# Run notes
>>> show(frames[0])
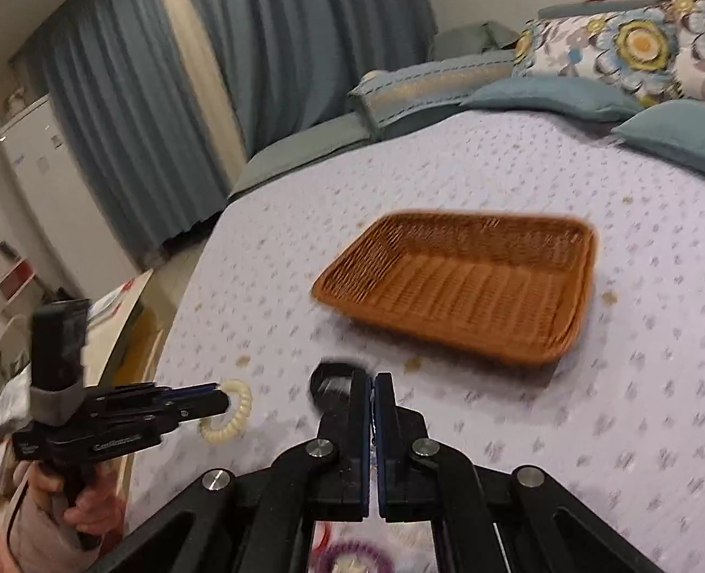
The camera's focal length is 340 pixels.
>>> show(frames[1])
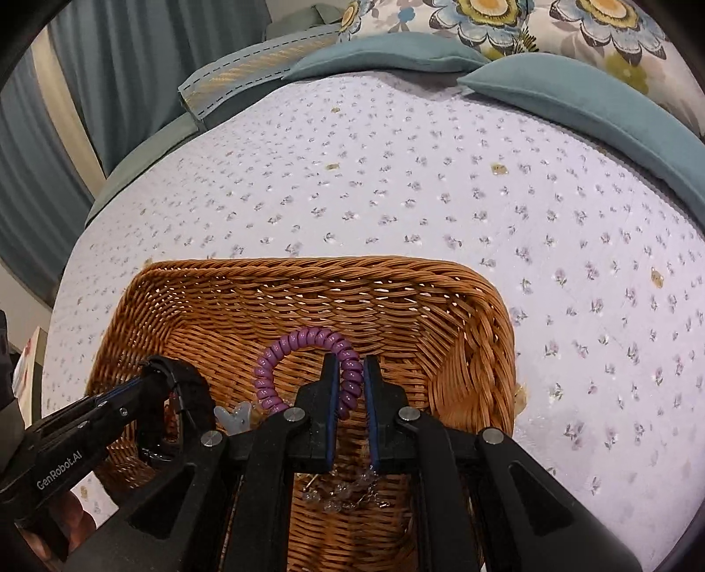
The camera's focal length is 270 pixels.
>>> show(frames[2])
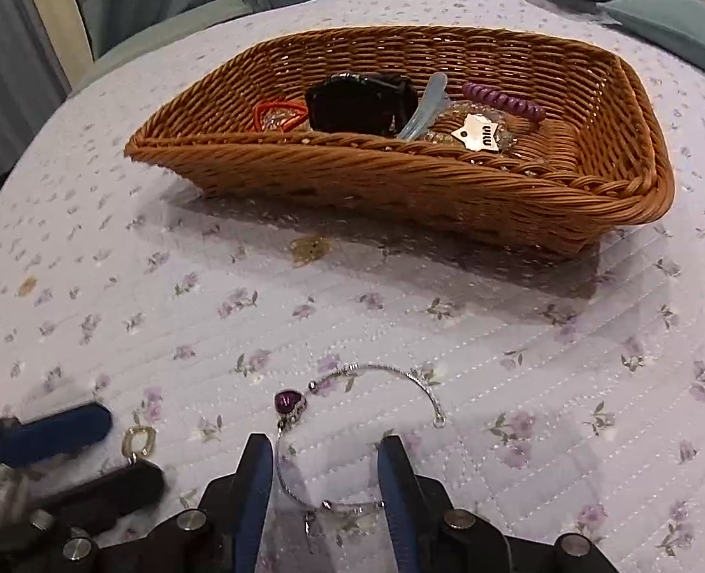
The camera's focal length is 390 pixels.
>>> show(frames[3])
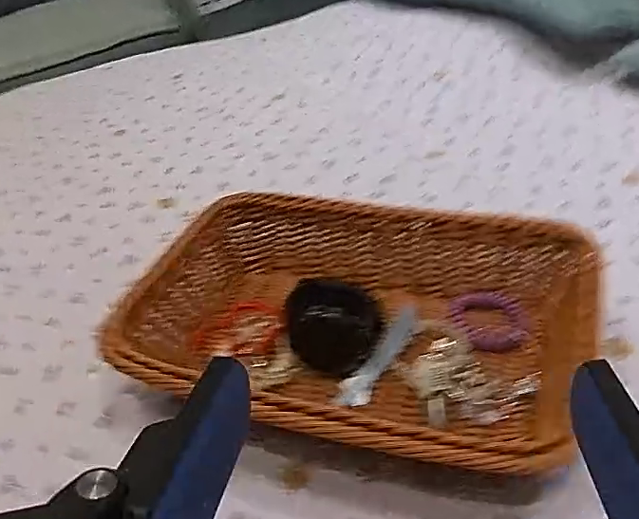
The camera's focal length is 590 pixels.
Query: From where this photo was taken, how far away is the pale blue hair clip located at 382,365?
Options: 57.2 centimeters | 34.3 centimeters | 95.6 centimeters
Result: 34.3 centimeters
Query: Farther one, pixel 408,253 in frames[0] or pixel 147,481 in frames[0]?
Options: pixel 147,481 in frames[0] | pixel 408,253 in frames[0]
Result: pixel 408,253 in frames[0]
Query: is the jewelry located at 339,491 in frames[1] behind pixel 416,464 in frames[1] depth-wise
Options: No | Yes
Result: Yes
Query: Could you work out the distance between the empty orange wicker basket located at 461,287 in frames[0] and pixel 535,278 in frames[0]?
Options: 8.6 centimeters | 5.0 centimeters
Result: 8.6 centimeters
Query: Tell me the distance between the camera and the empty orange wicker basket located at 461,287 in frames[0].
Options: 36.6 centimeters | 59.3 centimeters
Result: 36.6 centimeters
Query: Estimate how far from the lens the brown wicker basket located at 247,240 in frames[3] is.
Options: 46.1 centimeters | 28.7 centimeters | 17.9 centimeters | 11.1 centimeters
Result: 46.1 centimeters
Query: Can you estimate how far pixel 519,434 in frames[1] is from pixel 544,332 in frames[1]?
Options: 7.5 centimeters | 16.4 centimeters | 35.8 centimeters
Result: 7.5 centimeters
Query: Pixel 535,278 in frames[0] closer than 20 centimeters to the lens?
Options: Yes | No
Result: No
